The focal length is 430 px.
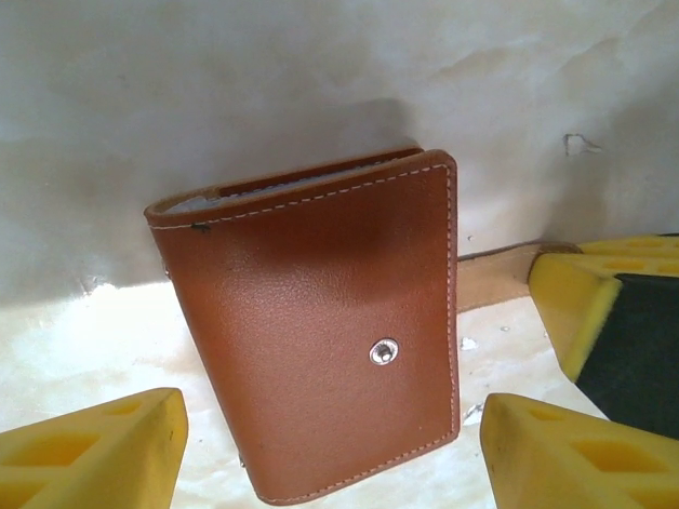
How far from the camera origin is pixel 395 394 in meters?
0.130

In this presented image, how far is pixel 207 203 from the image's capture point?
0.099 m

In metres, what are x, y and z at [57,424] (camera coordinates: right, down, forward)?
(-0.049, 0.029, 0.072)

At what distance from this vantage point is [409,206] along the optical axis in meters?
0.106

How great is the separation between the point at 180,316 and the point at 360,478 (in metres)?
0.080

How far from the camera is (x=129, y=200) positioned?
10.5 centimetres

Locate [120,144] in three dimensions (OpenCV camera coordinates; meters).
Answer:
(-0.052, -0.026, 0.099)

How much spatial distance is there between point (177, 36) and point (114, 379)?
0.321ft

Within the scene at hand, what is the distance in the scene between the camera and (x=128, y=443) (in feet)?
0.226

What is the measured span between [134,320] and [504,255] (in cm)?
12.0

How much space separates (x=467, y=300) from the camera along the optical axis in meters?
0.152

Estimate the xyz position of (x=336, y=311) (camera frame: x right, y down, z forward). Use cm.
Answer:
(-0.1, 1.5, 11.1)

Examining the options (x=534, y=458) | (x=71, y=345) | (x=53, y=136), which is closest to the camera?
(x=534, y=458)

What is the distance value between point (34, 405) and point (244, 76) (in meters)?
0.112

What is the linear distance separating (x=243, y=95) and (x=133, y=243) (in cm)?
4.8

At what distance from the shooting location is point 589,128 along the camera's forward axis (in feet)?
0.444

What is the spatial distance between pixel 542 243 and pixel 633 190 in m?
0.038

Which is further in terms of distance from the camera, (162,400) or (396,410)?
(396,410)

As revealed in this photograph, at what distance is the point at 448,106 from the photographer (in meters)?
0.118

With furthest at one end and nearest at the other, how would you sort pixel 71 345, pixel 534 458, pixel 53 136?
pixel 71 345
pixel 53 136
pixel 534 458

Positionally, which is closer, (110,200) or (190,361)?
(110,200)

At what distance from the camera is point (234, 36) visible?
9.6 cm

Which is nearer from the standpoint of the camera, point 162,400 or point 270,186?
point 162,400
